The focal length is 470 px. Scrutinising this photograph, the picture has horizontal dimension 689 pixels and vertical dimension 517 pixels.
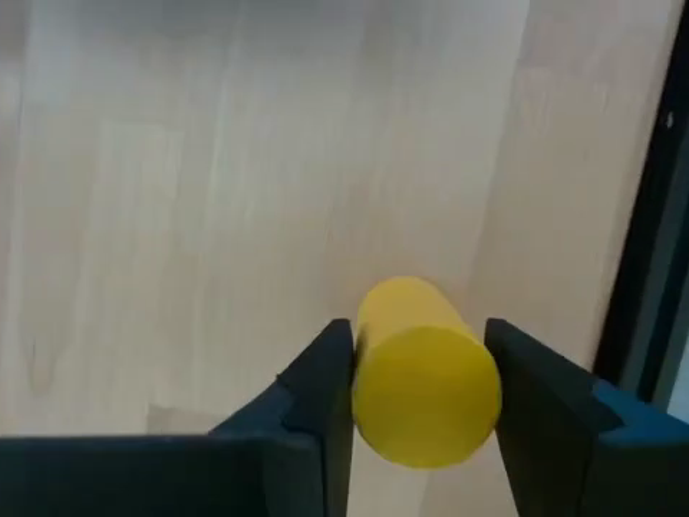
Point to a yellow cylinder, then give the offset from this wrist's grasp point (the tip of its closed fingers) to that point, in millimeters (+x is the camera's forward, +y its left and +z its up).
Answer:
(422, 391), offset (-24, 3, -4)

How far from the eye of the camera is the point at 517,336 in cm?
9.2

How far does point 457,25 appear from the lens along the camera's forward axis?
161mm

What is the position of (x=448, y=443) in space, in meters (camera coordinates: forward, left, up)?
(0.085, -0.019, -0.034)

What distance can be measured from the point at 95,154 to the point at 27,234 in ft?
0.117

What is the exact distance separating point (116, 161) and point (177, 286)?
4.7cm

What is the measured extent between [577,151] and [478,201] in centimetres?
4.3

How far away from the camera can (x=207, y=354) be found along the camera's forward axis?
6.72 inches

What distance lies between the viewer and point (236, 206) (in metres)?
0.165

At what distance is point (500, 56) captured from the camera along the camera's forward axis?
0.532 ft

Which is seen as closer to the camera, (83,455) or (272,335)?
(83,455)

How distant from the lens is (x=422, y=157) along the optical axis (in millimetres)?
165

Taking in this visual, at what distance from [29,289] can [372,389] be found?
0.140 metres

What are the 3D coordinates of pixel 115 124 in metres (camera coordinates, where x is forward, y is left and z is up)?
(0.160, 0.076, 0.045)

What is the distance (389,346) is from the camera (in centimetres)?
8.4

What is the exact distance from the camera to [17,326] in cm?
16.6

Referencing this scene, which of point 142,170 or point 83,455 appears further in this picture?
point 142,170

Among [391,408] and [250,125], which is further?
[250,125]
